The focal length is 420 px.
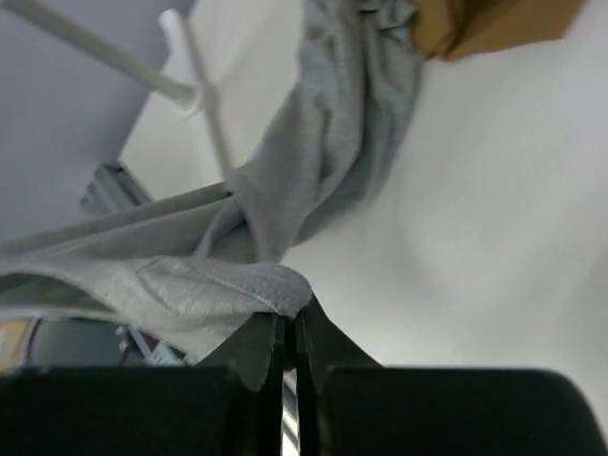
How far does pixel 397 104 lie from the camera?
1.314ft

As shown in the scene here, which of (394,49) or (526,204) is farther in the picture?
(394,49)

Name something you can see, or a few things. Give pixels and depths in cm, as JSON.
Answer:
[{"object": "grey cloth", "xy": [346, 155], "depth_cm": 39.3}]

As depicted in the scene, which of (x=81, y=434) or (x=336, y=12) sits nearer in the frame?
(x=81, y=434)

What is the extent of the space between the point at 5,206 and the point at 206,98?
1.356 ft

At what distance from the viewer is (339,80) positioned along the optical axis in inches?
15.69

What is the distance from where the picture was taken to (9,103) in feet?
2.022

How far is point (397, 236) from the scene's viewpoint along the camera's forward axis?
393 mm

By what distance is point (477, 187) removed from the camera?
0.358 meters

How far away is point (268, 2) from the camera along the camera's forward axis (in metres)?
0.559

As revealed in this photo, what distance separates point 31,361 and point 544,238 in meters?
0.869

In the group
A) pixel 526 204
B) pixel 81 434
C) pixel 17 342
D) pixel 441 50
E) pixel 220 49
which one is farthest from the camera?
pixel 17 342

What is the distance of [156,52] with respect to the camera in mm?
711

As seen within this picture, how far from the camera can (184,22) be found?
0.654 m

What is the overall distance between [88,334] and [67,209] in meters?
0.243

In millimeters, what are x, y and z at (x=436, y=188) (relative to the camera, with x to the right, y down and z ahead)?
(118, -35, 379)

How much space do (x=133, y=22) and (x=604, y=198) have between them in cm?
67.8

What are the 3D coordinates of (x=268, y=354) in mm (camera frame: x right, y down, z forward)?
(-7, 25, 83)
